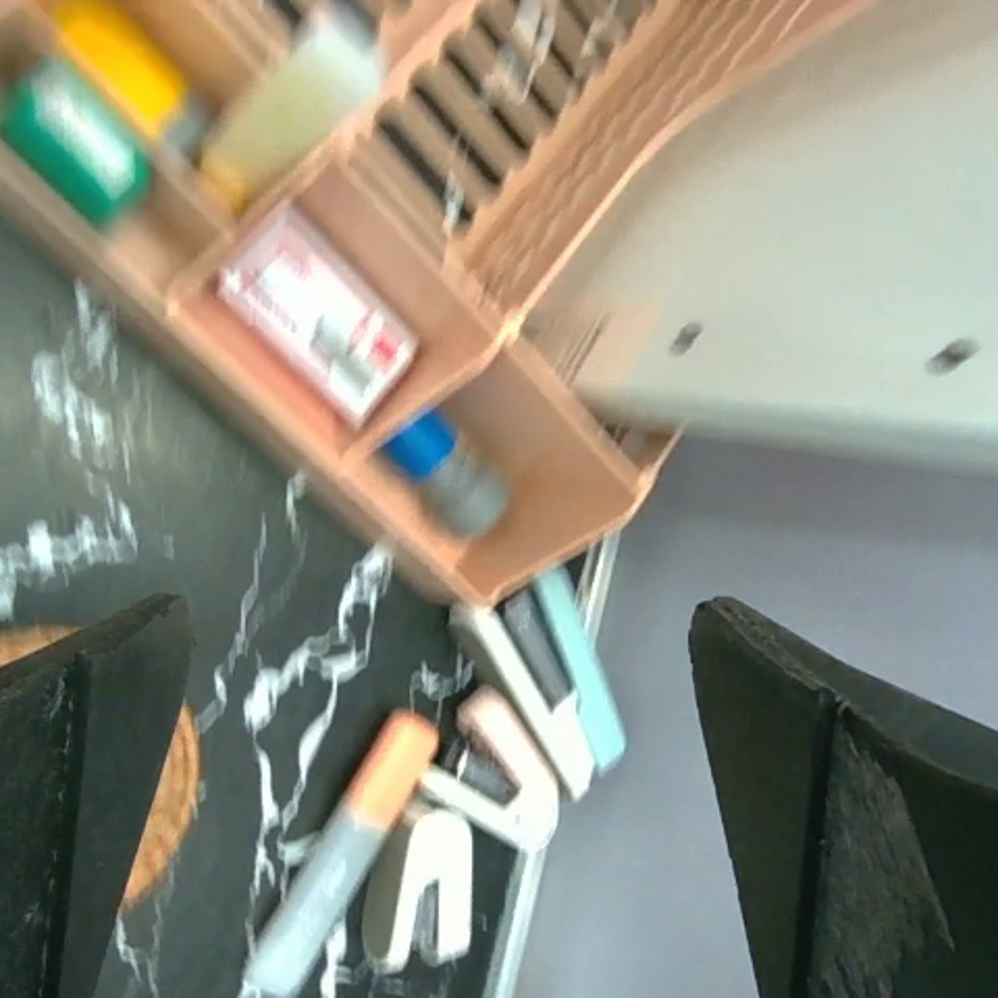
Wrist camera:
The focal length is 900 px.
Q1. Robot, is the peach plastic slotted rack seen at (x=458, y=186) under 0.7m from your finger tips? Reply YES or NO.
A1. YES

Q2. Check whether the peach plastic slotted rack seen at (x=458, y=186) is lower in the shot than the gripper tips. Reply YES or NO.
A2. NO

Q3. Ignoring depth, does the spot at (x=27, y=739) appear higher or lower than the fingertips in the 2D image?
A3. lower

